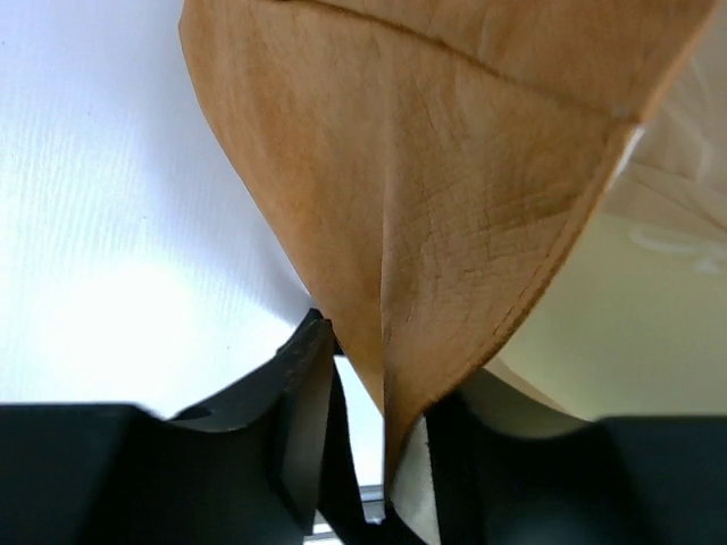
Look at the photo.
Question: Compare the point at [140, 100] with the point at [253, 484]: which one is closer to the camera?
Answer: point at [253, 484]

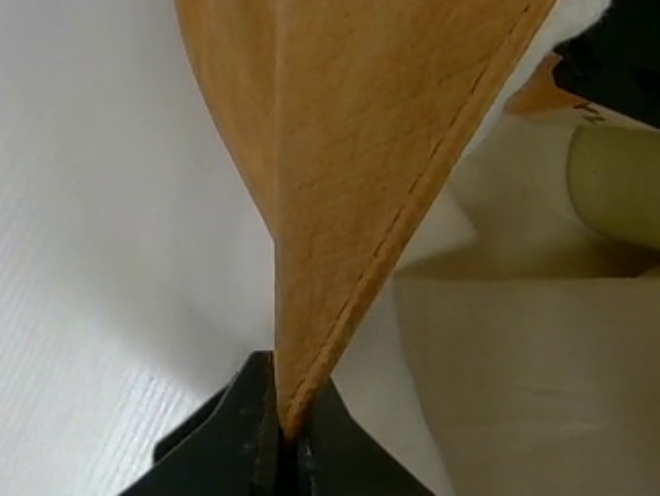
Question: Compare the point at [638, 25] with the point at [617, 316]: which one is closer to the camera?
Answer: point at [638, 25]

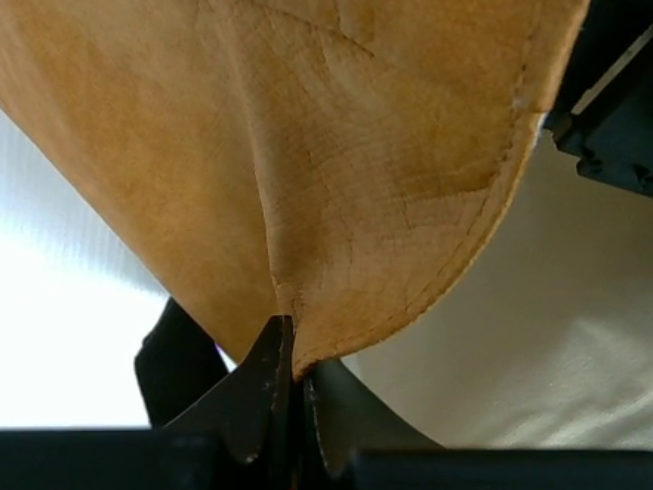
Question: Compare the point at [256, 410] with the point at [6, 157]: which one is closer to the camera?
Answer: point at [256, 410]

